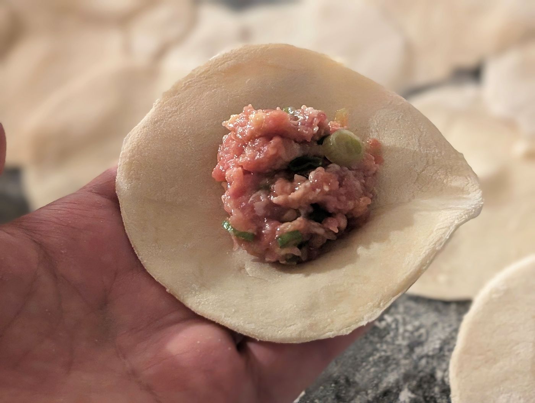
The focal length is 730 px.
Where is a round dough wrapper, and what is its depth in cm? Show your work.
Location: (196, 207)
Endpoints: (116, 181), (472, 215)
Apparent size = √((472 - 116)² + (215 - 181)²) = 358 px
Real size ≈ 9.6 cm
Depth = focal length × real size / apparent size = 730 × 9.6 / 358 = 19.6 cm
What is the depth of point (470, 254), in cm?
26.1
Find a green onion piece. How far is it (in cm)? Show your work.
Location: (343, 148)
Endpoints: (324, 141), (363, 155)
Apparent size = √((363 - 324)² + (155 - 141)²) = 41 px
Real size ≈ 1.1 cm
Depth = focal length × real size / apparent size = 730 × 1.1 / 41 = 19.6 cm
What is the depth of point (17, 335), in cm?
17.9
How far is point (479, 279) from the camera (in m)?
0.254
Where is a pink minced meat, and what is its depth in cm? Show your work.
Location: (286, 190)
Endpoints: (223, 124), (357, 225)
Apparent size = √((357 - 223)² + (225 - 124)²) = 168 px
Real size ≈ 4.4 cm
Depth = focal length × real size / apparent size = 730 × 4.4 / 168 = 19.1 cm
